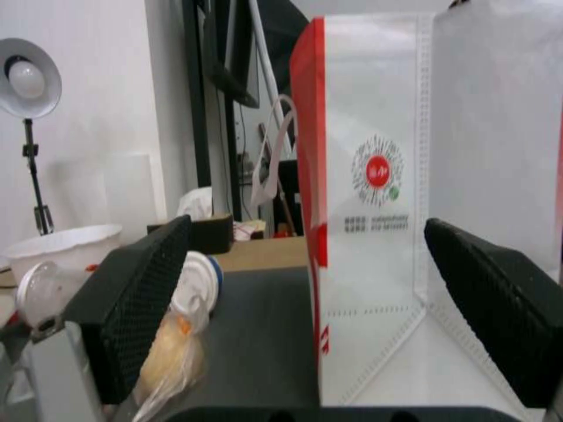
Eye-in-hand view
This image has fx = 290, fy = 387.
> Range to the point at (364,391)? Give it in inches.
9.1
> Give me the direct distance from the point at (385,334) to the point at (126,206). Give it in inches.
32.5
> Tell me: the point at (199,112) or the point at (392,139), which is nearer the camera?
point at (392,139)
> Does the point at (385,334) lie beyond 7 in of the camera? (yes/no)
Yes.
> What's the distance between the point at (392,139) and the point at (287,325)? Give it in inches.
11.5
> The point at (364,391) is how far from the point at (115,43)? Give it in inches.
36.7
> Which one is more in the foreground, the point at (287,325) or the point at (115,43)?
point at (287,325)
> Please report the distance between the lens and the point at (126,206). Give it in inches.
33.1
